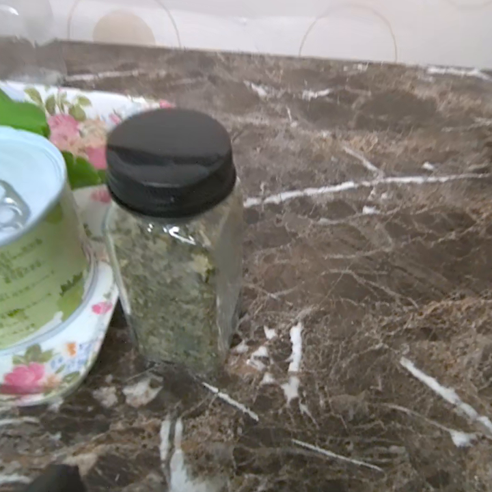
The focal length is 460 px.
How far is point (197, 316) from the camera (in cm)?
17.9
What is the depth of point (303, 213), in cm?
29.1
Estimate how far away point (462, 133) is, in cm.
37.5
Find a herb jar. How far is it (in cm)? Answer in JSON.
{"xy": [178, 204], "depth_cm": 14.5}
